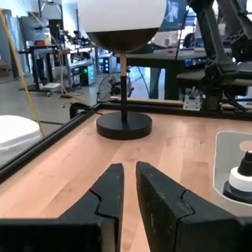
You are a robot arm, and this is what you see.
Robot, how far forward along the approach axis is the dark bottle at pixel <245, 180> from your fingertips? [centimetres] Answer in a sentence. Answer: The dark bottle at pixel <245, 180> lies ahead of the gripper tips, along the gripper axis, by 11.5 centimetres.
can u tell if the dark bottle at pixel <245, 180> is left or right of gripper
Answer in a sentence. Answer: From the hand's current position, the dark bottle at pixel <245, 180> is to the right.
